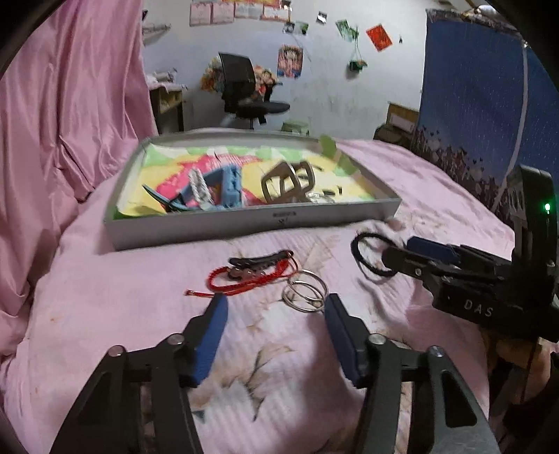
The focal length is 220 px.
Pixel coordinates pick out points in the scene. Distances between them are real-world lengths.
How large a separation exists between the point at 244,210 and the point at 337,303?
11.0 centimetres

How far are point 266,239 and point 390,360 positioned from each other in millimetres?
142

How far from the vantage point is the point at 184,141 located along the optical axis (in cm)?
32.7

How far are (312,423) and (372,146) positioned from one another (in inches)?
27.08

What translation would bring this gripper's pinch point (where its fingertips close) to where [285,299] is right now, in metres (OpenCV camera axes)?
(0.006, 0.001, 0.002)

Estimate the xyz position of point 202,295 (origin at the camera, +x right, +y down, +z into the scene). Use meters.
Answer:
(-0.047, 0.033, 0.129)

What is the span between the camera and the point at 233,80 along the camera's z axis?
1.301m

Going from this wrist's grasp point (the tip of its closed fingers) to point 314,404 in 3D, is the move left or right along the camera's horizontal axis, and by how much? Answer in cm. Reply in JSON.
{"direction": "right", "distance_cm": 1.8}

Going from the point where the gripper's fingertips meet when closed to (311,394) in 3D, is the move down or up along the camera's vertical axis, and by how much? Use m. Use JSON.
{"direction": "down", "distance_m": 0.035}

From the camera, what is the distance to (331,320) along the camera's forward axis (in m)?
0.103

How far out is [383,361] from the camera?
0.060m

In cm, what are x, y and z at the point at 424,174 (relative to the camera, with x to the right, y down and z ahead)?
(39.6, -18.4, 45.2)

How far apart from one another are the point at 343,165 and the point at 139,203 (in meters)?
0.330

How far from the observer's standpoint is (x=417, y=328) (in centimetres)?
13.4

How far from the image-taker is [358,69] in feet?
5.466

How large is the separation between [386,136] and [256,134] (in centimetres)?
141.2

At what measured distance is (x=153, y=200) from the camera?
0.704ft

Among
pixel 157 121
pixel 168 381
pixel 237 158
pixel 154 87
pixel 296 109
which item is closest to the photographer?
pixel 168 381

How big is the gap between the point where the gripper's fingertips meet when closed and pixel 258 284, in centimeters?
1.7

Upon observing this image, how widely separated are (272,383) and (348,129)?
2.686 m

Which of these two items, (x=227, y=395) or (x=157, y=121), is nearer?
(x=227, y=395)

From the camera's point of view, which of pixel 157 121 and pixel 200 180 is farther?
pixel 157 121

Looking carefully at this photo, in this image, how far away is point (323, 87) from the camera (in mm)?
1800

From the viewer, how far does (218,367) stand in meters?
0.080

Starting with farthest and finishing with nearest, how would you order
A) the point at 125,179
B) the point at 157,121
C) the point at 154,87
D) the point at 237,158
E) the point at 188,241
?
1. the point at 157,121
2. the point at 154,87
3. the point at 237,158
4. the point at 125,179
5. the point at 188,241

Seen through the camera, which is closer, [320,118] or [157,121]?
[157,121]

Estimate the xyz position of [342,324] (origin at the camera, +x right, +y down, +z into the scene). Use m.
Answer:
(0.030, 0.036, 0.087)
